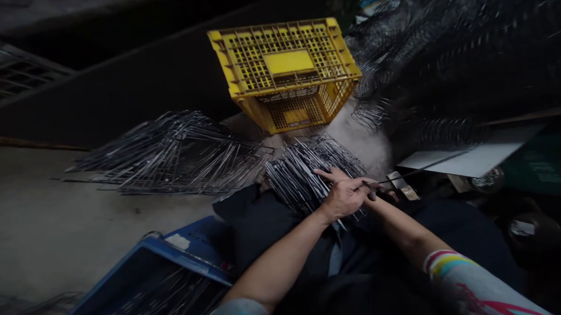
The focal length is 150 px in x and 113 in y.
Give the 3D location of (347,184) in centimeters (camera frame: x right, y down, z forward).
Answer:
(11.2, 6.1, 23.2)

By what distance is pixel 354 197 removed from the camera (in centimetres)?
22.8

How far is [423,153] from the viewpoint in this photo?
62.5 cm

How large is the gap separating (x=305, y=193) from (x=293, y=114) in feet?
1.883

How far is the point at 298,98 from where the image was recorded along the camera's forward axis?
82.4 cm

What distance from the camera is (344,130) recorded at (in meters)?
0.802

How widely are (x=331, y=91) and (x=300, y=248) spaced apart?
27.60 inches

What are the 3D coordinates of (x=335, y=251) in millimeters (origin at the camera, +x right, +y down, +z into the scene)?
(144, 327, 367)

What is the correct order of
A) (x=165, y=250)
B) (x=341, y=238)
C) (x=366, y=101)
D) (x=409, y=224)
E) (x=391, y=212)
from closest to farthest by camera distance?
(x=409, y=224)
(x=391, y=212)
(x=341, y=238)
(x=165, y=250)
(x=366, y=101)

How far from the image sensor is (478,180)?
462 mm

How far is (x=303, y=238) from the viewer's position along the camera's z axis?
257 millimetres

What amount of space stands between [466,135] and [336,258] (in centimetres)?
79.7

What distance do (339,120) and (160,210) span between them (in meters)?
1.139

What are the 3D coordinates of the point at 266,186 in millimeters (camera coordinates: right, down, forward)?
(-69, 207, 853)

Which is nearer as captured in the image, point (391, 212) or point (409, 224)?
point (409, 224)

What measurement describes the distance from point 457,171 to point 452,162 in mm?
72

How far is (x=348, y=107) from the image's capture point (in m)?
0.781

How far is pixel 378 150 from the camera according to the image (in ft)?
2.488

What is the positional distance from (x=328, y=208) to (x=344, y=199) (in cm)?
3.7

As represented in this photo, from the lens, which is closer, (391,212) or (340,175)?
(391,212)

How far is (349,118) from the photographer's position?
78.5 centimetres

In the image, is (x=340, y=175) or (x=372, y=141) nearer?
(x=340, y=175)

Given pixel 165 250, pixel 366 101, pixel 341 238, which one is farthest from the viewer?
pixel 366 101
